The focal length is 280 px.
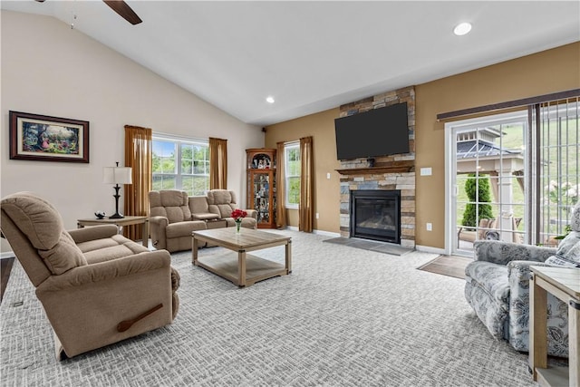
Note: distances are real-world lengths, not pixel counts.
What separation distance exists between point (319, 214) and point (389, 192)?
69.8 inches

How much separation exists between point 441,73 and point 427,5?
1354 mm

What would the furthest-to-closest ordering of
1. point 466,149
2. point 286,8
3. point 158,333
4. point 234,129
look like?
1. point 234,129
2. point 466,149
3. point 286,8
4. point 158,333

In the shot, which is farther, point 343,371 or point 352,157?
point 352,157

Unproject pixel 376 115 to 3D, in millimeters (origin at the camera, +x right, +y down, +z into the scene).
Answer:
(1539, -1386, 4945)

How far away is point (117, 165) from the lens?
5.12m

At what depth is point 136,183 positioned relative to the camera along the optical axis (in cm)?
529

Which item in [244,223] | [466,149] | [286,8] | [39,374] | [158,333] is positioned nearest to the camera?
[39,374]

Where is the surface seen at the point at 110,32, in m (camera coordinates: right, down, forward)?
(-2.97, -2.66, 4.59)

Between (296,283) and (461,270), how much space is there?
83.0 inches

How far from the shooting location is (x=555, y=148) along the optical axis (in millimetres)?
3295

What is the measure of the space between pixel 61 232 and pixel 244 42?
11.8 ft

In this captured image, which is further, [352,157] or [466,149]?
[352,157]

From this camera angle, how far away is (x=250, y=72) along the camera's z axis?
16.3 ft

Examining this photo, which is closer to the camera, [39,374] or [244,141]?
[39,374]

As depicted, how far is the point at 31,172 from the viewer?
4293mm

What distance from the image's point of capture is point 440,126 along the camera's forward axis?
14.1ft

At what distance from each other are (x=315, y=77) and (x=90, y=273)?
4.22 metres

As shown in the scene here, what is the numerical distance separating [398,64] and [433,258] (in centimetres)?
285

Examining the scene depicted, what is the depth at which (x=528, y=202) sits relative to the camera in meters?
3.49

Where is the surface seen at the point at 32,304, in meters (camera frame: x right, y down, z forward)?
(-2.29, 0.99, 2.46)

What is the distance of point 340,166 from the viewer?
19.1 ft

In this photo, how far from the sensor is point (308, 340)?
1.90 m
